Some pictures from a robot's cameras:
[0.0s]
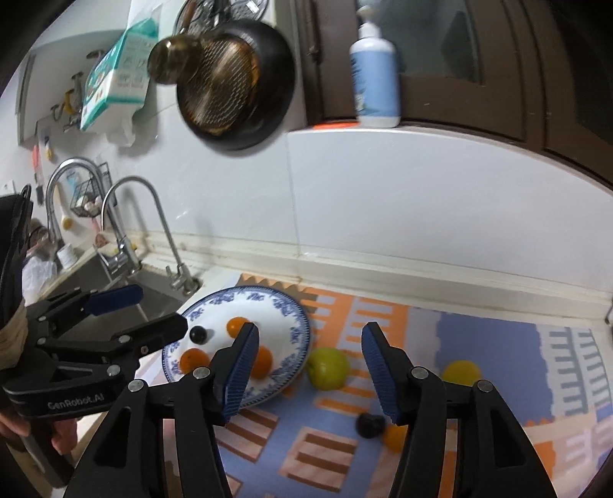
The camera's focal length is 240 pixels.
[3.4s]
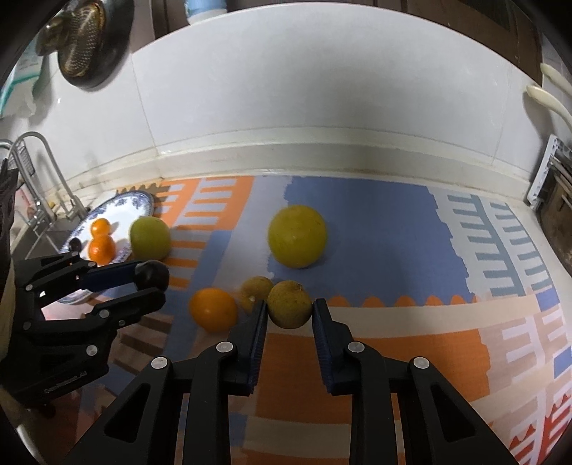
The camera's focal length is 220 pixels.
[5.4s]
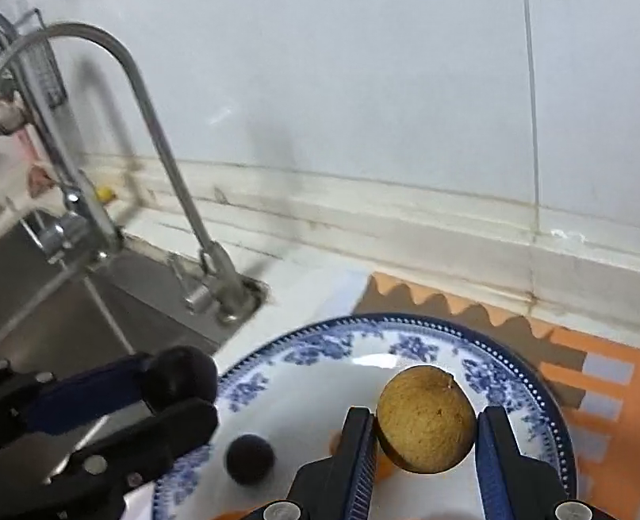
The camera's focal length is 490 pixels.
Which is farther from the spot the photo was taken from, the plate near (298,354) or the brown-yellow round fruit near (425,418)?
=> The plate.
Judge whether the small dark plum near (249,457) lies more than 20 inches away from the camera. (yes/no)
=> No.
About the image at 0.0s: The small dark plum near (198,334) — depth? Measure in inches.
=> 11.6 inches.
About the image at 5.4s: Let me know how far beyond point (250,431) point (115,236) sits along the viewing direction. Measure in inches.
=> 11.8 inches.
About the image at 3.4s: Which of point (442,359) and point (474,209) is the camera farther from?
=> Point (474,209).
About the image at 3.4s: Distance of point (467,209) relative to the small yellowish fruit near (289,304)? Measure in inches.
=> 10.9 inches.
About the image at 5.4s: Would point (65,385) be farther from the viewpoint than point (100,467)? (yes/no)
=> Yes.
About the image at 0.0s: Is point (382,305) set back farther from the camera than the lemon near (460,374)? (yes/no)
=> Yes.
